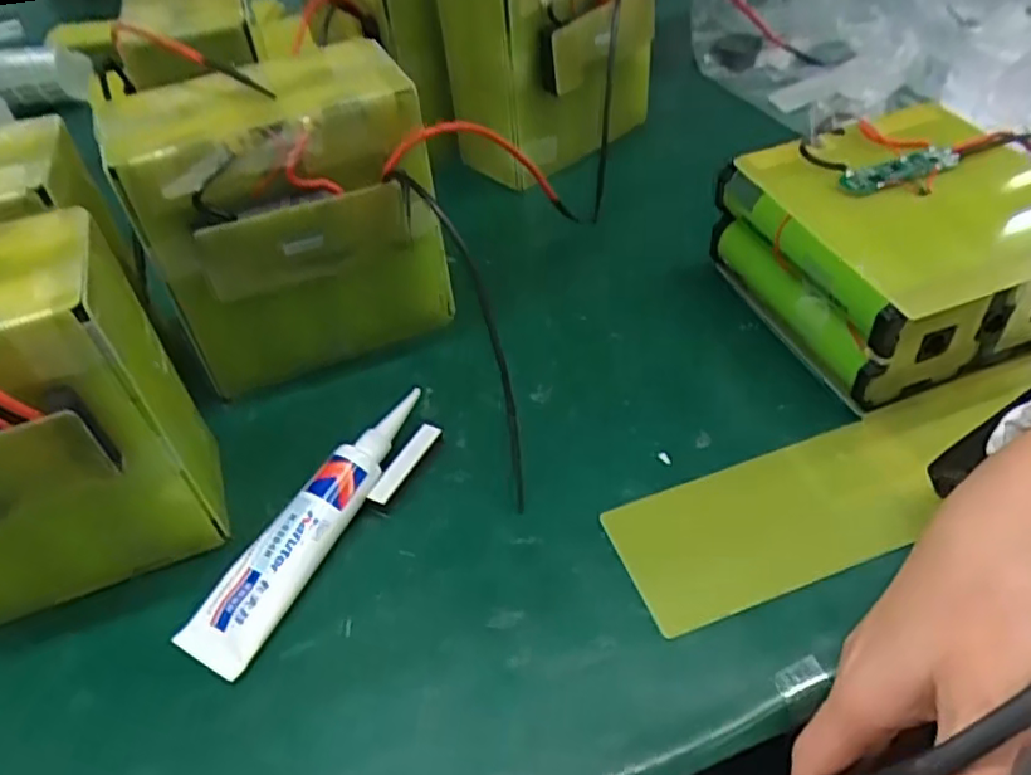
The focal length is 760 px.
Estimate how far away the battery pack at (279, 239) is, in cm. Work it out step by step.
Opposite edges: (248, 65), (302, 374)
True size ~ 16.4 cm
Size in the image = sqrt((302 - 248)**2 + (374 - 65)**2) = 314 px
Distance from the camera = focal length * true size / size in the image = 760 * 16.4 / 314 = 39.7 cm
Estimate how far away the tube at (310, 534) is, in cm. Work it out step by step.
Opposite edges: (421, 389), (202, 664)
True size ~ 16.0 cm
Size in the image = sqrt((421 - 202)**2 + (664 - 389)**2) = 352 px
Distance from the camera = focal length * true size / size in the image = 760 * 16.0 / 352 = 34.5 cm
